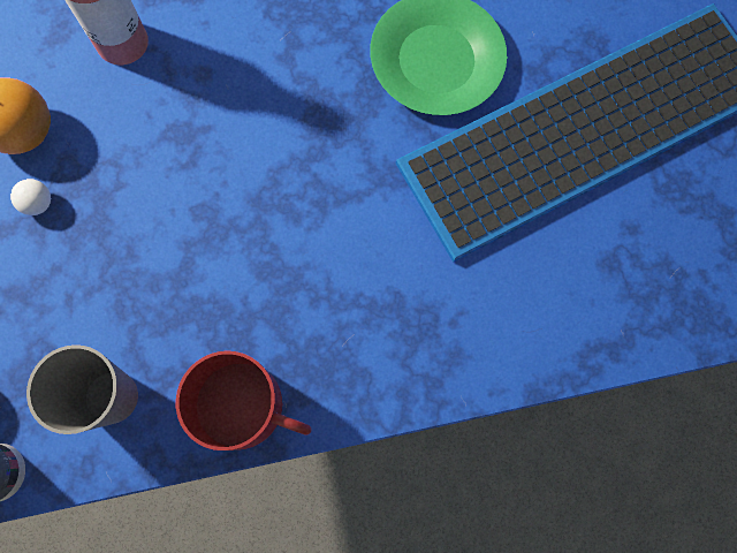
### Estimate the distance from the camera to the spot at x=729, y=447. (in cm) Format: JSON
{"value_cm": 147.9}

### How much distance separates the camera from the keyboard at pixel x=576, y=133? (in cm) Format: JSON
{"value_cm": 78.4}

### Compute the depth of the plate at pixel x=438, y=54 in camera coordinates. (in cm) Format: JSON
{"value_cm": 81.5}

